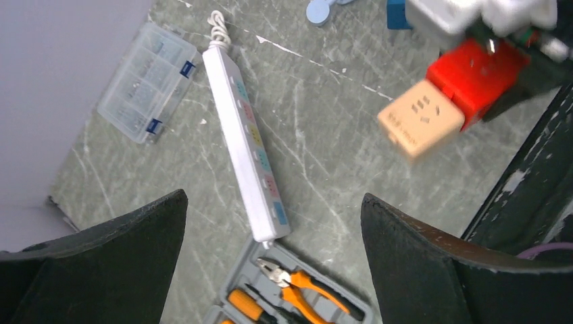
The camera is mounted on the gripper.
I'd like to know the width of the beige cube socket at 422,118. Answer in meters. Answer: 0.061 m
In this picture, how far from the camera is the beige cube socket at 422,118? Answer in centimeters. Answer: 26.6 cm
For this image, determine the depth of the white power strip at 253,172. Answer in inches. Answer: 15.4 in
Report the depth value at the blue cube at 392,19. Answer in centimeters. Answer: 41.2 cm
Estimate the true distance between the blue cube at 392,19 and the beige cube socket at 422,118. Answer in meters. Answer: 0.221 m
